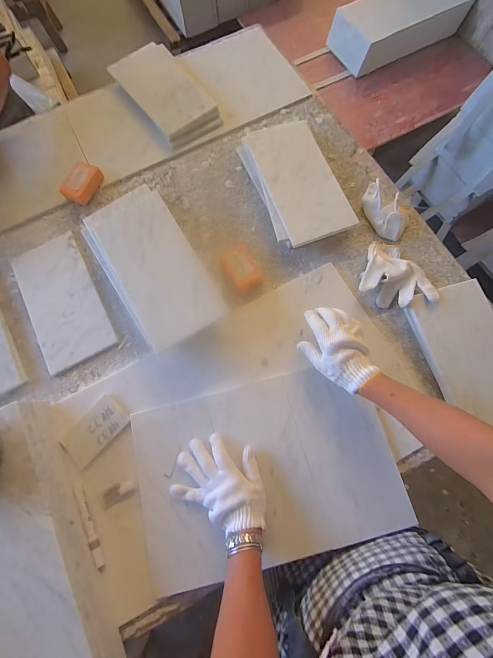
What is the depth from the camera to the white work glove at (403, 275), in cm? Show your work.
Opposite edges: (369, 244), (436, 301)
Actual size across the line of sight: about 18.4 cm
Size in the image = sqrt((436 - 369)^2 + (301 - 244)^2) = 88 px
Focal length: about 290 px
Distance from the camera = focal length * actual size / size in the image = 290 * 18.4 / 88 = 60.6 cm
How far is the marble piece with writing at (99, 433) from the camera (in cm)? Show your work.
Opposite edges: (69, 455), (122, 405)
Actual size across the line of sight: about 14.0 cm
Size in the image = sqrt((122 - 69)^2 + (455 - 405)^2) = 73 px
Distance from the camera = focal length * actual size / size in the image = 290 * 14.0 / 73 = 55.6 cm
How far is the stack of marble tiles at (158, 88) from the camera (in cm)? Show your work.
Opposite edges: (132, 52), (203, 135)
Actual size across the line of sight: about 28.2 cm
Size in the image = sqrt((203 - 132)^2 + (135 - 52)^2) = 109 px
Distance from the camera = focal length * actual size / size in the image = 290 * 28.2 / 109 = 75.0 cm
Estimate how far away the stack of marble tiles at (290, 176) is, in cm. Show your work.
Opposite edges: (269, 127), (321, 239)
Actual size across the line of sight: about 28.3 cm
Size in the image = sqrt((321 - 269)^2 + (239 - 127)^2) = 123 px
Distance from the camera = focal length * actual size / size in the image = 290 * 28.3 / 123 = 66.7 cm
